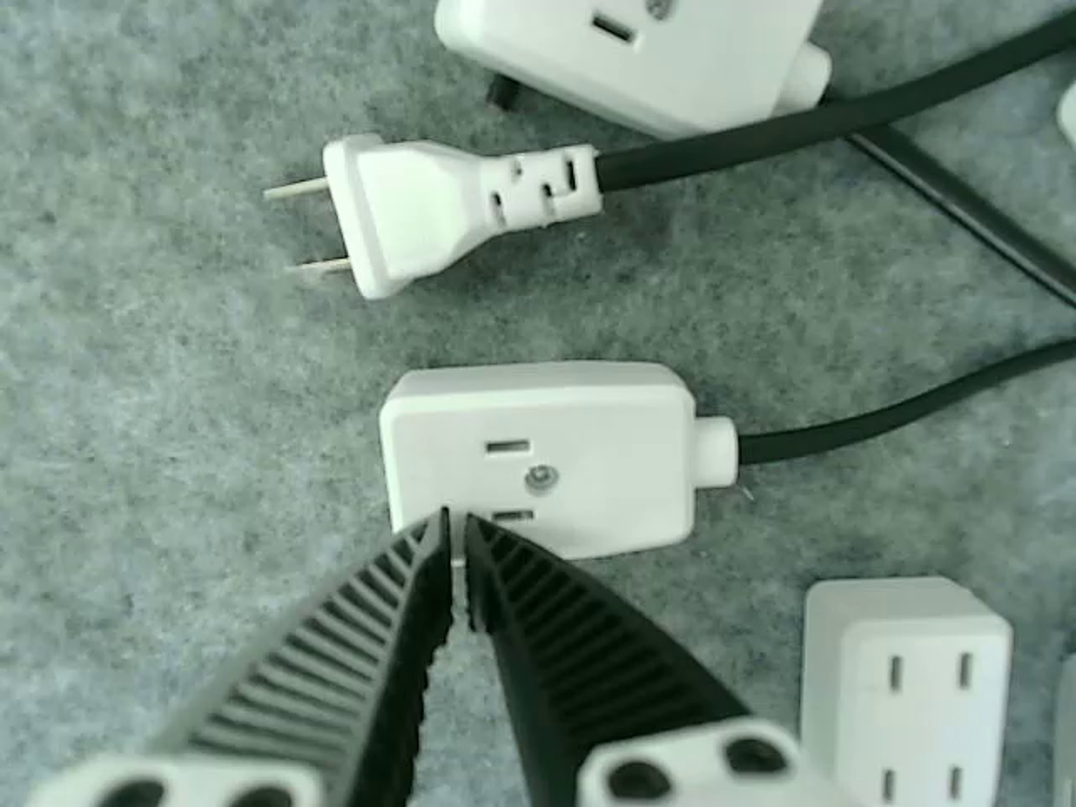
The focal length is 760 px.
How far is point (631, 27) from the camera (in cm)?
10.1
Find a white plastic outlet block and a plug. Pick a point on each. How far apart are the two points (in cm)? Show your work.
White plastic outlet block: at (905, 656), depth: about 13.0 cm
Plug: at (584, 454), depth: about 11.9 cm
Gap in the image plane: about 6.6 cm
Depth gap = 13.0 - 11.9 = 1.1 cm
Distance = sqrt(gap in the image plane^2 + depth gap^2) = sqrt(6.6^2 + 1.1^2) = 6.7 cm
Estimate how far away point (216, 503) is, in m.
0.140
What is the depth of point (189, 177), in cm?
12.6
